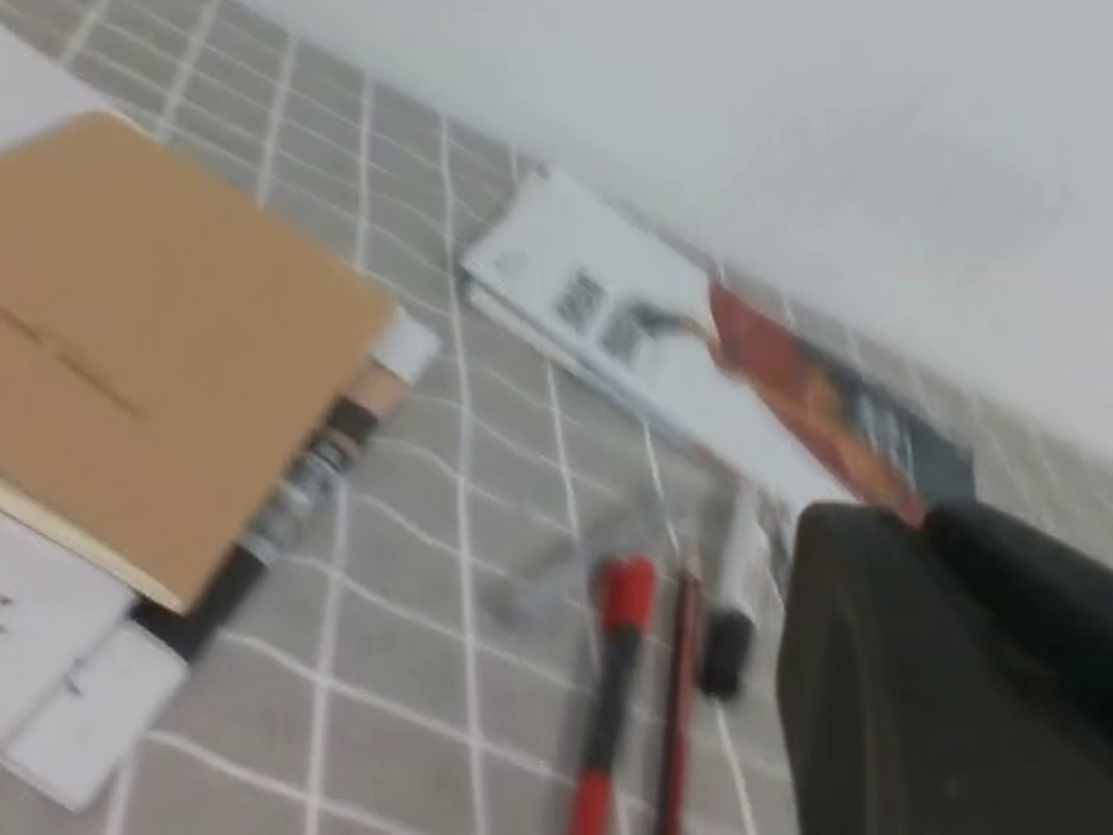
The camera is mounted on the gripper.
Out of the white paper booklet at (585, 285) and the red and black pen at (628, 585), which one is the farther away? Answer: The white paper booklet.
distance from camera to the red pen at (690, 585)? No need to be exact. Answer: 0.49 metres.
